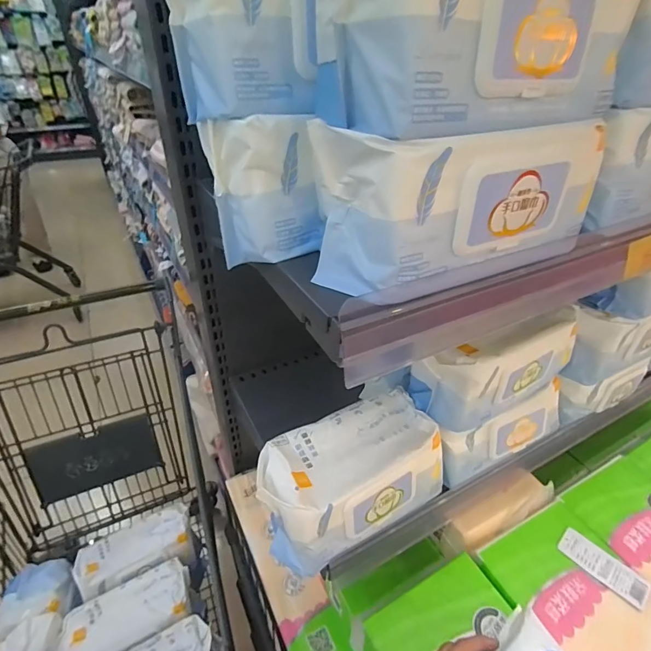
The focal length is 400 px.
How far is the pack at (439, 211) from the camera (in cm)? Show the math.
Edges: (315, 181), (596, 181)
True size ≈ 19.7 cm
Size in the image = 596 − 315 = 281 px
Depth = focal length × true size / size in the image = 400 × 19.7 / 281 = 28.0 cm
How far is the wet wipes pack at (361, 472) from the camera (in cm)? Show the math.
Edges: (261, 501), (438, 425)
True size ≈ 22.2 cm
Size in the image = √((438 − 261)² + (501 − 425)²) = 193 px
Depth = focal length × true size / size in the image = 400 × 22.2 / 193 = 46.0 cm
